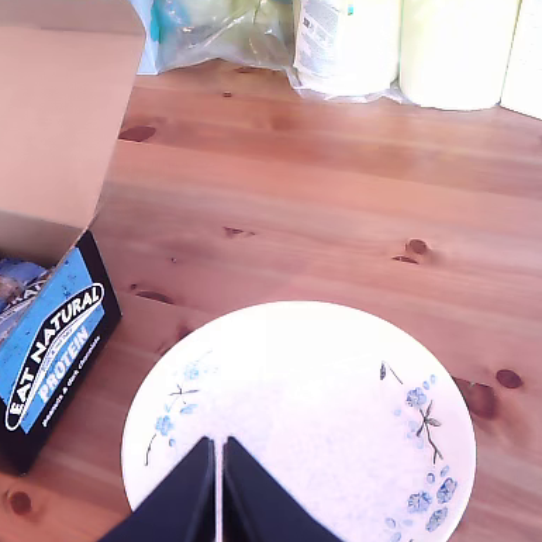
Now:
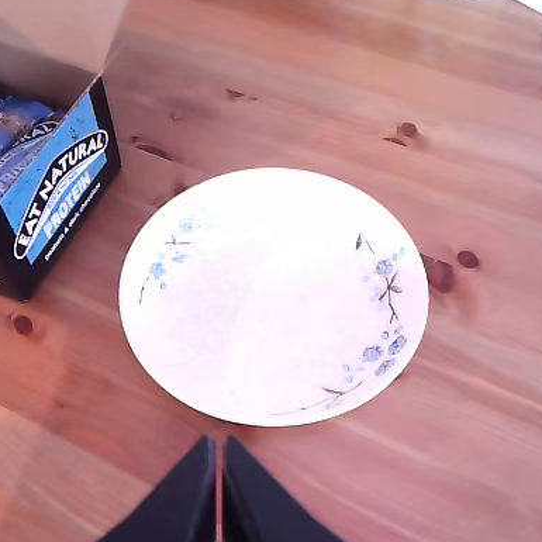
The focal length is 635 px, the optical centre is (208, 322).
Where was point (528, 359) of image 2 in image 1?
out of view
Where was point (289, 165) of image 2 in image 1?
[296, 296]
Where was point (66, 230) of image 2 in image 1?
[65, 390]
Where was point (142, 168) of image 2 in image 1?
[143, 315]
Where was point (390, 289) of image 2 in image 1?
[427, 422]
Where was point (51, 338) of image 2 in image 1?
[51, 516]
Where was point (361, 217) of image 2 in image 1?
[381, 345]
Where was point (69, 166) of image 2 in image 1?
[63, 324]
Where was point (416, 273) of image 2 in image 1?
[453, 402]
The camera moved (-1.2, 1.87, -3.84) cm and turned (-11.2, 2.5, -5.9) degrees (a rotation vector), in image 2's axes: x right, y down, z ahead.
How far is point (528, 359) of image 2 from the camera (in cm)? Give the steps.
Match in image 1: out of view, so can't triangulate
Depth by eye ≈ 40.7 cm
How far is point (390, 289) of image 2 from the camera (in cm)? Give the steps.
Match in image 1: (427, 422)
Lens distortion: small
Corrected for the turn = (427, 422) rotated by (11.2, -2.5, 5.9) degrees = (389, 317)
Disparity in y = 317 - 289 = 28 px
Pixels from centre = 317 - 322 = -5 px
Depth = (focal length · move down - pixels from centre · move ahead) / disparity = (635 · 1.87 - (-5) · (-3.84)) / 28 = (1187.45 - 19.2) / 28 = 1168.25 / 28 = 41.7 cm
